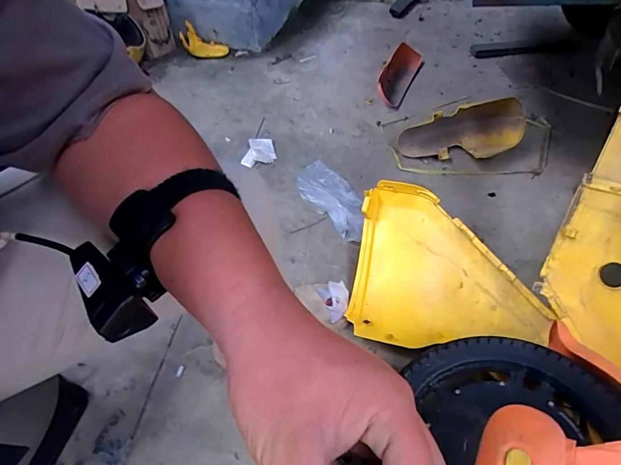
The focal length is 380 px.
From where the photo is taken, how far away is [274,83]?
1285 mm

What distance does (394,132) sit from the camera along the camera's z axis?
3.737 ft

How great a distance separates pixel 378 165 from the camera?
1.084m

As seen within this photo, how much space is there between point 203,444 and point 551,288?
0.666m

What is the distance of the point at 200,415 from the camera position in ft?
2.365

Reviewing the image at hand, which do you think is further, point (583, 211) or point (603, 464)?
point (583, 211)

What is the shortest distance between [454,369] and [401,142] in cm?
68.3

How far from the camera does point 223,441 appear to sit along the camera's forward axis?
69.1 cm

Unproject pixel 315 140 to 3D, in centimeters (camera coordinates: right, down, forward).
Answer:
(1.9, -27.7, 115.5)

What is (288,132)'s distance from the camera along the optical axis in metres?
1.181

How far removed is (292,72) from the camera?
4.274 feet

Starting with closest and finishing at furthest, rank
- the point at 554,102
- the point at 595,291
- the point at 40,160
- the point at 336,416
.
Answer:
the point at 336,416 → the point at 40,160 → the point at 595,291 → the point at 554,102

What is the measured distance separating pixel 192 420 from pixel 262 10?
1.181 metres

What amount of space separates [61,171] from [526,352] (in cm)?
63.4

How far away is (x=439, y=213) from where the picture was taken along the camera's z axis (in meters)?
0.807

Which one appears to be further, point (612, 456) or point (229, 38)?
point (229, 38)

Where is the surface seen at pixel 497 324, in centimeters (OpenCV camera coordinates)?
(35.3, 17.4, 68.9)

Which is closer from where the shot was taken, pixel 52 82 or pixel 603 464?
pixel 52 82

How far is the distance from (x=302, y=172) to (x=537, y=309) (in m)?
0.661

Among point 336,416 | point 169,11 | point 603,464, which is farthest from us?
point 169,11

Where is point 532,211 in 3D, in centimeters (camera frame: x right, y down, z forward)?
(58.8, -5.6, 95.5)

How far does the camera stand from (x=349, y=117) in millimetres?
1189

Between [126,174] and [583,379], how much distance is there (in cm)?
62.7
